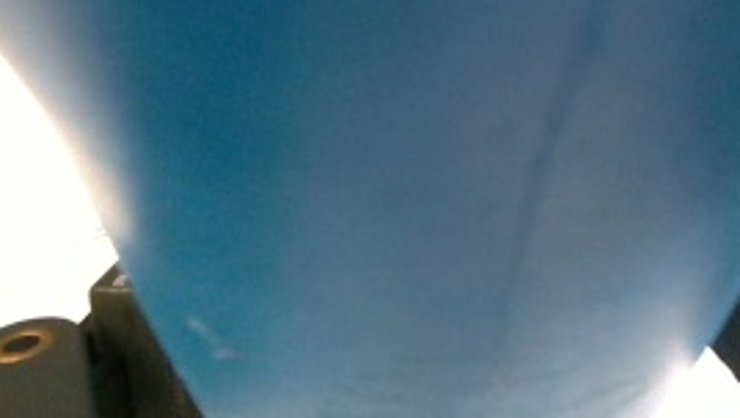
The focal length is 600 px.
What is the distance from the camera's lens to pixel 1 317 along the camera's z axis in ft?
0.574

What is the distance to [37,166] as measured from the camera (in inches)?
8.20

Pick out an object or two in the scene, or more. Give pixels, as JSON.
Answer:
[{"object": "bottle", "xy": [427, 188]}]

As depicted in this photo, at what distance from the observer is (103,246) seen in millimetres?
187

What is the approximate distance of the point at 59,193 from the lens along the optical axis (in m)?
0.201

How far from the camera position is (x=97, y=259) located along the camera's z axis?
0.605ft

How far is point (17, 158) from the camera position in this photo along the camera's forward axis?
0.211 meters

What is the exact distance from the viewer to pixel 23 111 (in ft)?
0.736

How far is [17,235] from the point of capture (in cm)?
19.2
